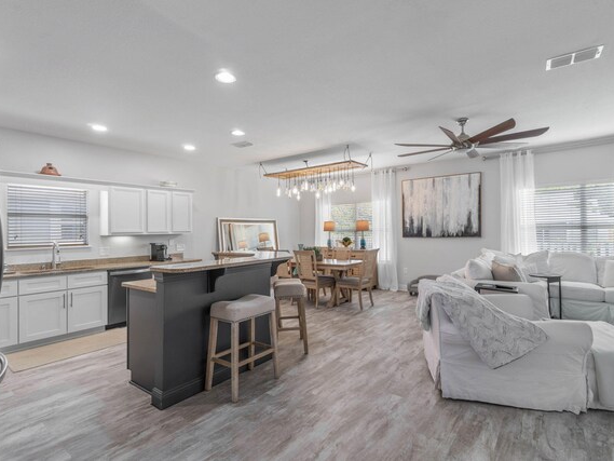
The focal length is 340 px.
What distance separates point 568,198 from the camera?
5391 mm

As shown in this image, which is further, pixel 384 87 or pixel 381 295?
pixel 381 295

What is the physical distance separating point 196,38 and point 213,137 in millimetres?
2421

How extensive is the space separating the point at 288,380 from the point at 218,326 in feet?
2.56

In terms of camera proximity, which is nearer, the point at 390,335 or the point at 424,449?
the point at 424,449

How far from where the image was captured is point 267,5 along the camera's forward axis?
2012 millimetres

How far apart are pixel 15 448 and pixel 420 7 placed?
362cm

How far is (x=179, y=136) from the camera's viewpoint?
463 centimetres

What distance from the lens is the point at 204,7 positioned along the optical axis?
2.01 metres

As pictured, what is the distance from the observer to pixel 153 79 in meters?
2.92

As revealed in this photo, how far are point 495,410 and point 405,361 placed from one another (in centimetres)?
102

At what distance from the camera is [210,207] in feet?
21.6

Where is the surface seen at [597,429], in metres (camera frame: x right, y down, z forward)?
(1.87, 1.28, 2.13)

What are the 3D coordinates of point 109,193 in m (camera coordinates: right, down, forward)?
(-2.82, -0.52, 4.87)

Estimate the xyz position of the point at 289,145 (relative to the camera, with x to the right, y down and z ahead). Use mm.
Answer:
(-260, -1297, 5136)

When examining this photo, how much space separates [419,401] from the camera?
2554 millimetres

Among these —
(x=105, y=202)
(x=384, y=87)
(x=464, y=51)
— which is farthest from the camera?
(x=105, y=202)

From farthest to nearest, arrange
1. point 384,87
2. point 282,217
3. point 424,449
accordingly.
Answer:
1. point 282,217
2. point 384,87
3. point 424,449

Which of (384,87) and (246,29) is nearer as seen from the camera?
(246,29)

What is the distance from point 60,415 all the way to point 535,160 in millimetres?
6907

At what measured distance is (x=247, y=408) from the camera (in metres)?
2.51

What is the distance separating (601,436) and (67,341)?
5224mm

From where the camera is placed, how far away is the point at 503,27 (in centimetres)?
220
